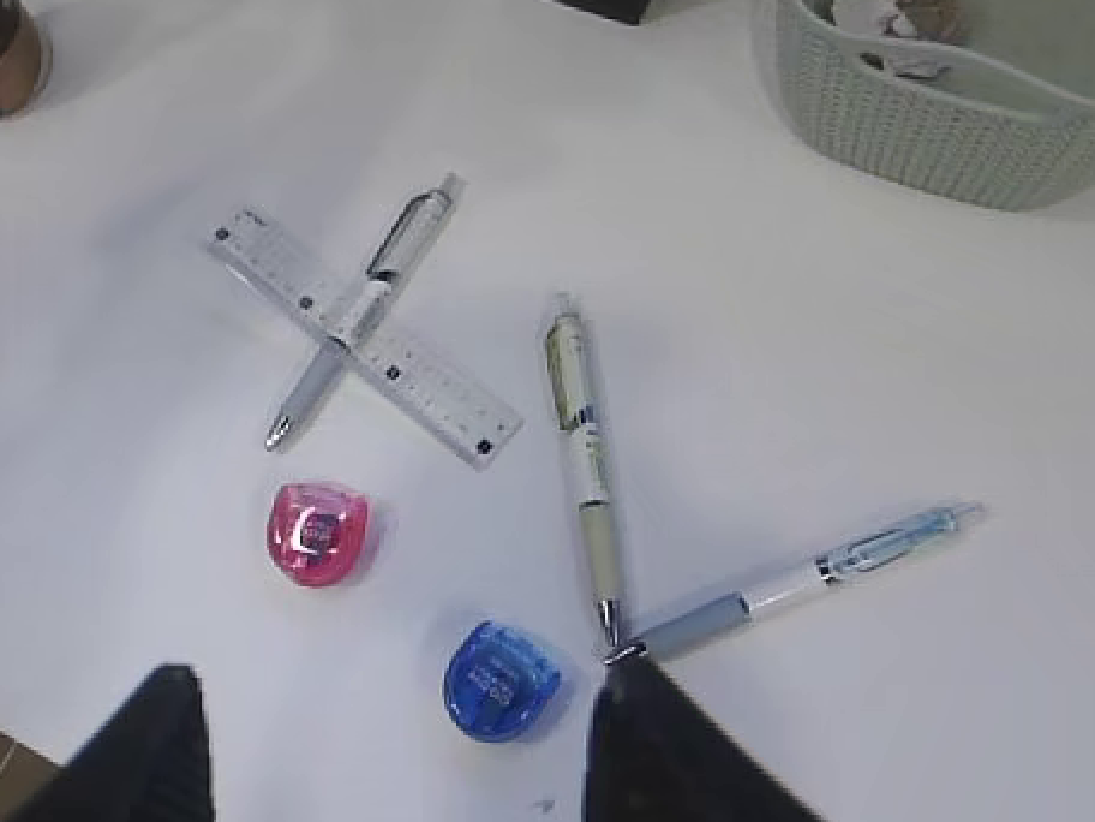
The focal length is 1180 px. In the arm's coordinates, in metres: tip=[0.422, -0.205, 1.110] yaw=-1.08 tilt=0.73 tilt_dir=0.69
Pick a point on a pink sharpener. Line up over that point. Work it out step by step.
Pink sharpener: at (315, 529)
Where the gripper would land: (531, 761)
Gap right in the picture ≈ -0.080 m
Gap up in the picture ≈ 0.088 m
Picture right, in the arm's axes = (cos(yaw), sin(yaw)) = (cos(-1.08), sin(-1.08)) = (0.471, -0.882)
Picture up, in the arm's axes = (-sin(yaw), cos(yaw)) = (0.882, 0.471)
Move = gap right × picture right + gap up × picture up = -0.080 × (0.471, -0.882) + 0.088 × (0.882, 0.471) = (0.040, 0.112) m
Target = tip + move = (0.422, -0.205) + (0.040, 0.112) = (0.462, -0.093) m
Distance to move = √(0.040² + 0.112²) = 0.119 m
Lined up to begin with (within 0.02 m)? 0.119 ≥ 0.02, so no
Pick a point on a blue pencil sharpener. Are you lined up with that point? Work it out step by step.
Blue pencil sharpener: at (503, 678)
Where the gripper would land: (531, 761)
Gap right in the picture ≈ -0.009 m
Gap up in the picture ≈ 0.028 m
Picture right, in the arm's axes = (cos(yaw), sin(yaw)) = (cos(-1.08), sin(-1.08)) = (0.471, -0.882)
Picture up, in the arm's axes = (-sin(yaw), cos(yaw)) = (0.882, 0.471)
Move = gap right × picture right + gap up × picture up = -0.009 × (0.471, -0.882) + 0.028 × (0.882, 0.471) = (0.020, 0.021) m
Target = tip + move = (0.422, -0.205) + (0.020, 0.021) = (0.442, -0.184) m
Distance to move = √(0.020² + 0.021²) = 0.029 m
Lined up (within 0.02 m)? 0.029 ≥ 0.02, so no
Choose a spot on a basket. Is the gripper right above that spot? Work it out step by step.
Basket: at (1019, 106)
Where the gripper would land: (531, 761)
Gap right in the picture ≈ 0.179 m
Gap up in the picture ≈ 0.214 m
Picture right, in the arm's axes = (cos(yaw), sin(yaw)) = (cos(-1.08), sin(-1.08)) = (0.471, -0.882)
Picture up, in the arm's axes = (-sin(yaw), cos(yaw)) = (0.882, 0.471)
Move = gap right × picture right + gap up × picture up = 0.179 × (0.471, -0.882) + 0.214 × (0.882, 0.471) = (0.273, -0.057) m
Target = tip + move = (0.422, -0.205) + (0.273, -0.057) = (0.695, -0.262) m
Distance to move = √(0.273² + (-0.057)²) = 0.279 m
Lined up (within 0.02 m)? 0.279 ≥ 0.02, so no
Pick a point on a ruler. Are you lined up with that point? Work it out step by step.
Ruler: at (395, 361)
Where the gripper would land: (531, 761)
Gap right in the picture ≈ -0.051 m
Gap up in the picture ≈ 0.165 m
Picture right, in the arm's axes = (cos(yaw), sin(yaw)) = (cos(-1.08), sin(-1.08)) = (0.471, -0.882)
Picture up, in the arm's axes = (-sin(yaw), cos(yaw)) = (0.882, 0.471)
Move = gap right × picture right + gap up × picture up = -0.051 × (0.471, -0.882) + 0.165 × (0.882, 0.471) = (0.122, 0.123) m
Target = tip + move = (0.422, -0.205) + (0.122, 0.123) = (0.544, -0.082) m
Distance to move = √(0.122² + 0.123²) = 0.173 m
Lined up (within 0.02 m)? 0.173 ≥ 0.02, so no
